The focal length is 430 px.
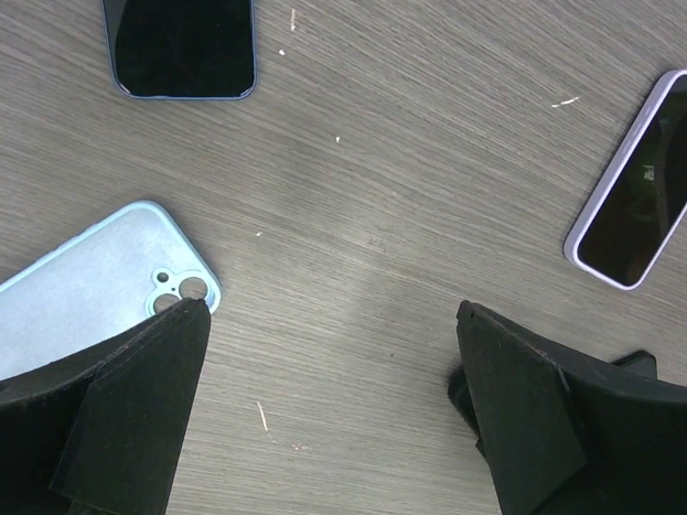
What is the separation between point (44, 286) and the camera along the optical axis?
0.750 ft

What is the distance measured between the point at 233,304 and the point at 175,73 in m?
0.132

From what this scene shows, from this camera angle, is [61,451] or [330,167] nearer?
[61,451]

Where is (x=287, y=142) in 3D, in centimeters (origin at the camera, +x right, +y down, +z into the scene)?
(-3.2, -6.6, 24.8)

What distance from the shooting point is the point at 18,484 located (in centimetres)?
6.2

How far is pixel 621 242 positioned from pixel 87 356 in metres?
0.345

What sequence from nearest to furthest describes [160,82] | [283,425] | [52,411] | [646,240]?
[52,411] → [160,82] → [283,425] → [646,240]

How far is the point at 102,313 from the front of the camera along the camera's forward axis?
0.788 ft

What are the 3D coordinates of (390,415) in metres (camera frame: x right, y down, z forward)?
(0.035, 0.116, 0.317)

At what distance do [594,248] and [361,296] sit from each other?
176 mm

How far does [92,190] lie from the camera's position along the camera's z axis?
228 millimetres

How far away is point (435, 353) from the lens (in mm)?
313

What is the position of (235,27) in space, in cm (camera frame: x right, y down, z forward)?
(-5.5, -11.8, 22.0)

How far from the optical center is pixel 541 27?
0.887 ft

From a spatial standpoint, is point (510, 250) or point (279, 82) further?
point (510, 250)

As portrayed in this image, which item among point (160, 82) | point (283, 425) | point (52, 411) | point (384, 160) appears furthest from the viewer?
point (283, 425)

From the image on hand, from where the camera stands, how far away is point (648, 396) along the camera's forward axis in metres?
0.069

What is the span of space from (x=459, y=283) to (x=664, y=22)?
225 millimetres

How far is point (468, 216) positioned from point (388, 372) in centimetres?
12.1

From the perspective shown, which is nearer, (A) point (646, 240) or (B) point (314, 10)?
(B) point (314, 10)

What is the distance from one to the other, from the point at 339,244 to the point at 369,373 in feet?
0.317

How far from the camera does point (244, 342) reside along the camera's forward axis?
272mm

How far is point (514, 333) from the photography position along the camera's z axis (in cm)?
11.2
